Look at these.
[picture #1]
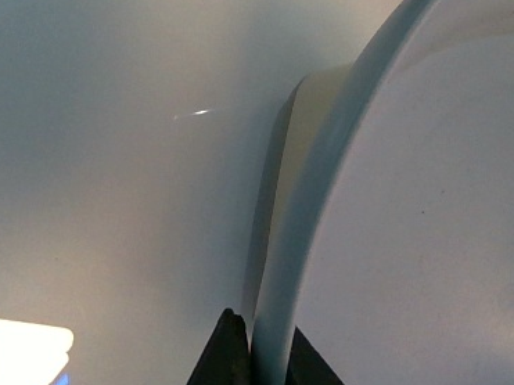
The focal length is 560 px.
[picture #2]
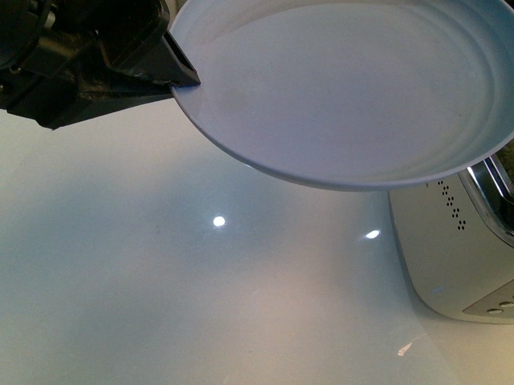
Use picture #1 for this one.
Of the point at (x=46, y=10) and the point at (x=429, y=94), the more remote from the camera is the point at (x=46, y=10).
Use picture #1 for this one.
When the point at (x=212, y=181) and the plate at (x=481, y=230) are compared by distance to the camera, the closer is the plate at (x=481, y=230).
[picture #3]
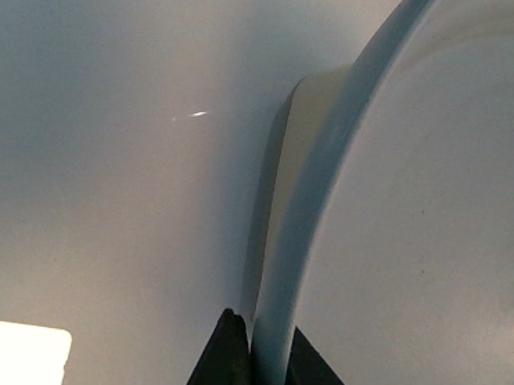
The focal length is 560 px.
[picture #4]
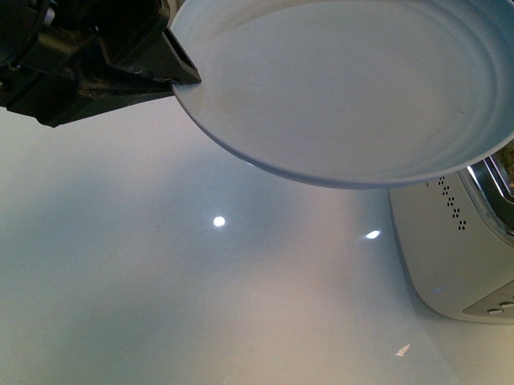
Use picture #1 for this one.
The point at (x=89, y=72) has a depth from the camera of 38.1 centimetres.
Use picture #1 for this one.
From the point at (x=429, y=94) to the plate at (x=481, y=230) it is 4.1 centimetres.
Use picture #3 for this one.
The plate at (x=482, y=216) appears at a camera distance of 15.0 centimetres.
